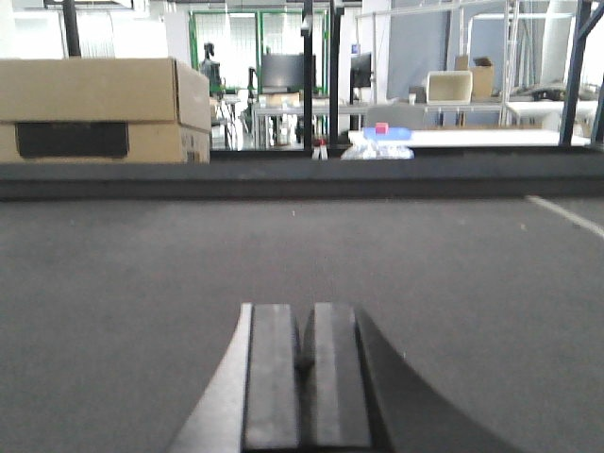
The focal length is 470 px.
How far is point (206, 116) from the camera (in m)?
1.185
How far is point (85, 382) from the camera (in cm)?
40.0
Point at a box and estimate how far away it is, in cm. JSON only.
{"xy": [160, 90], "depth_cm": 96.8}
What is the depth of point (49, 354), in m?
0.442
